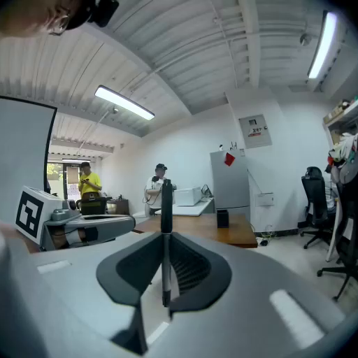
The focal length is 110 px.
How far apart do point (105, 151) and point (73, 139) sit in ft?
4.386

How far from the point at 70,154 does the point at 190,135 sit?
5032 mm

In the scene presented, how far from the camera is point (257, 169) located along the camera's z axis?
1592mm

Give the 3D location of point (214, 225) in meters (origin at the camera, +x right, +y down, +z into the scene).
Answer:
(0.295, 0.386, 0.815)

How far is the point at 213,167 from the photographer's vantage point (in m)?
1.526

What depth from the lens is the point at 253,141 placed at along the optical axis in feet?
5.254

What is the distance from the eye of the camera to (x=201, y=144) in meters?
2.266

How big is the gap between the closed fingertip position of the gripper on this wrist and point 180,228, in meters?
0.813

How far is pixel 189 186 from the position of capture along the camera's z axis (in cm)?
241.9

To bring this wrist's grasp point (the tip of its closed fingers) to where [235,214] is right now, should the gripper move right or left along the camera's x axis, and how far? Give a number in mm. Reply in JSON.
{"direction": "right", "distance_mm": 619}

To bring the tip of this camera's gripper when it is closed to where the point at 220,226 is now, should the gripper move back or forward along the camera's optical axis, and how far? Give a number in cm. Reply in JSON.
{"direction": "forward", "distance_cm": 66.9}

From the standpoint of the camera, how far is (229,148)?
200.3 cm

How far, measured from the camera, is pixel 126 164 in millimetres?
3451

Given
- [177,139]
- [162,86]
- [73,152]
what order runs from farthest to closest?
[73,152], [177,139], [162,86]

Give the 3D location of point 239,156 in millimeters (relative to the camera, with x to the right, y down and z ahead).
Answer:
(879, -316, 1426)

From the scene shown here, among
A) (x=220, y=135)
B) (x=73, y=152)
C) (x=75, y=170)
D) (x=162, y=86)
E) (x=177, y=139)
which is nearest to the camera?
(x=162, y=86)

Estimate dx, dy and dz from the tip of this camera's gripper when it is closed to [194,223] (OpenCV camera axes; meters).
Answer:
(0.165, 0.348, 0.811)

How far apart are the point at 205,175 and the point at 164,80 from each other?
6.299 ft

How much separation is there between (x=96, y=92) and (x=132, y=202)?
124.46 inches

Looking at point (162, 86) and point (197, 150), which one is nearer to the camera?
point (162, 86)

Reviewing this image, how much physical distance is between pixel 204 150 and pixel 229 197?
1.196 m

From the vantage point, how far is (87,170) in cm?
169.5

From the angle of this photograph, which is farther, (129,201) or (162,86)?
(129,201)

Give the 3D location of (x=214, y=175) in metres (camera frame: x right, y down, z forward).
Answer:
(0.518, -0.046, 1.524)

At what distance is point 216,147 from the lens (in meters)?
2.115

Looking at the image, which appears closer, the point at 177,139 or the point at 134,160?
the point at 177,139

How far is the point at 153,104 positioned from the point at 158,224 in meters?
2.360
